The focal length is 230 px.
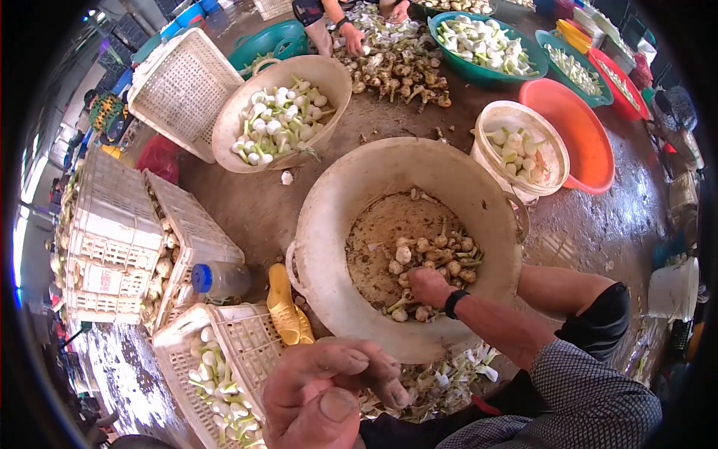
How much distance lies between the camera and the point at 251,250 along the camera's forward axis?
2.358ft

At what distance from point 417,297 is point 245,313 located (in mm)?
435

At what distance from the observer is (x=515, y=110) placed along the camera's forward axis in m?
0.46

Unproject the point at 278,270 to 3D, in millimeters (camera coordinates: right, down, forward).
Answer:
(-266, 118, 656)

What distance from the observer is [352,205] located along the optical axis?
0.65 m

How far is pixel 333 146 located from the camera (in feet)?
2.49

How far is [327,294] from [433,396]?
1.242 ft

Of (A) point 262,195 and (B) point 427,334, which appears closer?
(B) point 427,334

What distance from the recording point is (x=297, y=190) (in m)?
0.74

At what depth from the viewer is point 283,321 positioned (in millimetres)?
564

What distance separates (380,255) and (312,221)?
8.64 inches

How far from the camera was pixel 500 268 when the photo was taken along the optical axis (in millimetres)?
506

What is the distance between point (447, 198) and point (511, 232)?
0.23 m

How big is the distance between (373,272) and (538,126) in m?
0.65

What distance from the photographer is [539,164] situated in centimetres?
52.2

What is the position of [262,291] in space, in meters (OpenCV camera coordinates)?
(-0.337, 0.195, 0.677)

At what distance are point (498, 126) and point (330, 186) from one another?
20.22 inches

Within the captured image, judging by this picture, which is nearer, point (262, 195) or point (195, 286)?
point (195, 286)

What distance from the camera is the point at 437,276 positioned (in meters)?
0.49

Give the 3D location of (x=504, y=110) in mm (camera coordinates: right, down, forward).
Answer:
(378, -331, 476)
